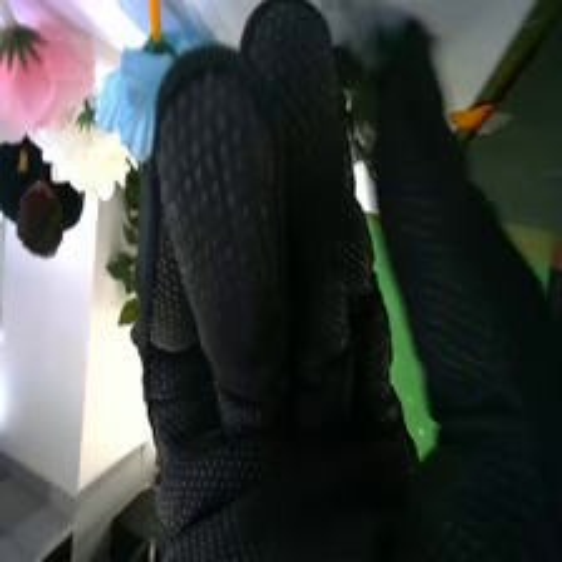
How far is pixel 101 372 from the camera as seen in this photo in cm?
301.5

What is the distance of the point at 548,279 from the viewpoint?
332mm

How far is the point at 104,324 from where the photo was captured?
9.838 feet

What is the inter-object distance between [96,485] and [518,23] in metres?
3.808

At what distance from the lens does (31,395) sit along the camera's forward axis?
2959 mm

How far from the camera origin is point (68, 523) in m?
2.778

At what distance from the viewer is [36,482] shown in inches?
115.44

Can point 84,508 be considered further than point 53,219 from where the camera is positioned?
Yes

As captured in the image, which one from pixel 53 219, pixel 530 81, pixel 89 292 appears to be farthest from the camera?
pixel 89 292

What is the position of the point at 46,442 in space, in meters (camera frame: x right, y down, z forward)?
(-2.472, 0.959, 2.926)

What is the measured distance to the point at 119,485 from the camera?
10.732ft

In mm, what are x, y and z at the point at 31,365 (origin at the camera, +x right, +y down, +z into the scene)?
(-2659, 509, 2959)

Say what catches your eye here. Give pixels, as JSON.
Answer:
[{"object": "blue flower", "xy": [131, 104]}, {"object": "white flower", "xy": [79, 156]}, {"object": "pink flower", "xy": [43, 76]}]

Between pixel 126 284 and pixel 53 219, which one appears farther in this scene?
pixel 126 284

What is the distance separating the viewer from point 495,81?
10.2cm

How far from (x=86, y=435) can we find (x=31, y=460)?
2.120ft

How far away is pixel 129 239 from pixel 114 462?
1455mm

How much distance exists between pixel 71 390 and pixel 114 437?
0.556m
